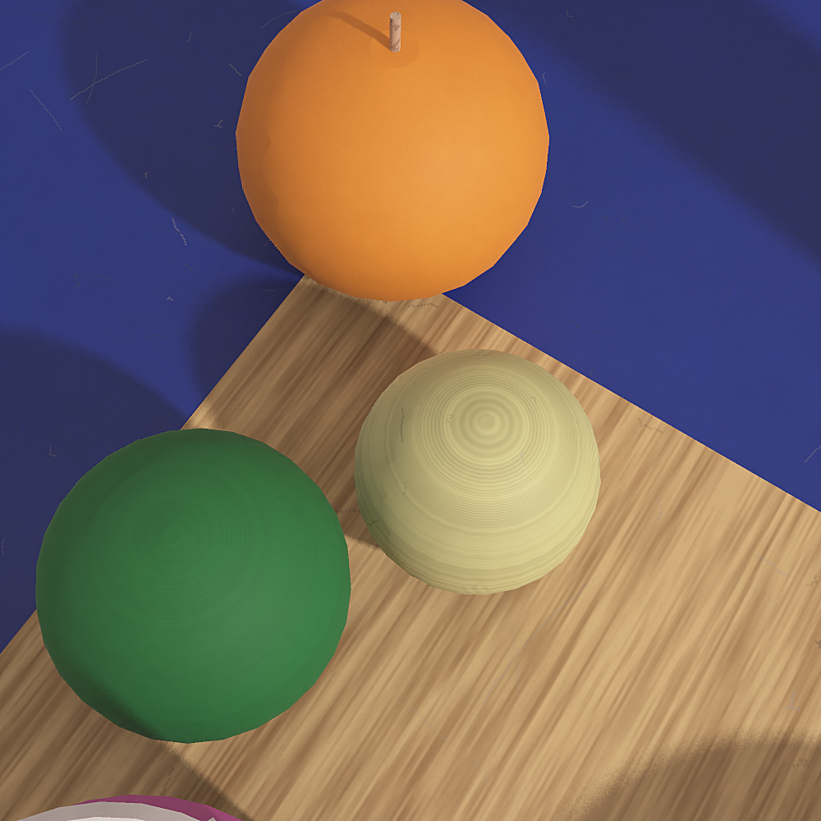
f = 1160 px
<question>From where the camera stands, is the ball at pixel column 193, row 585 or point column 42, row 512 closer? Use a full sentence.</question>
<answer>For the ball at pixel column 193, row 585 versus point column 42, row 512, closer to the camera is the ball at pixel column 193, row 585.</answer>
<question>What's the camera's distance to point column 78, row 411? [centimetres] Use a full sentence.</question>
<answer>Point column 78, row 411 appears at a camera distance of 30.3 cm.</answer>
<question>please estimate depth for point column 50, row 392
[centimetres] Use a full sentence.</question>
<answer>Point column 50, row 392 lies at roughly 30.5 cm from the camera.</answer>
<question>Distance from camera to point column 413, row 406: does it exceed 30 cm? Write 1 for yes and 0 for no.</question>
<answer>0</answer>
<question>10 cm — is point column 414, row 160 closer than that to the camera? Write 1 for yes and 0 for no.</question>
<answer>0</answer>
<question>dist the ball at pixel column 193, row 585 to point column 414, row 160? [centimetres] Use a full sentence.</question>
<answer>The actual distance between the ball at pixel column 193, row 585 and point column 414, row 160 is close to 10.6 cm.</answer>
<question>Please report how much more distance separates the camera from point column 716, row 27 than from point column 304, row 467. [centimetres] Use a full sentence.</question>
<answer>The extra depth of point column 716, row 27 over point column 304, row 467 is 6.4 cm.</answer>
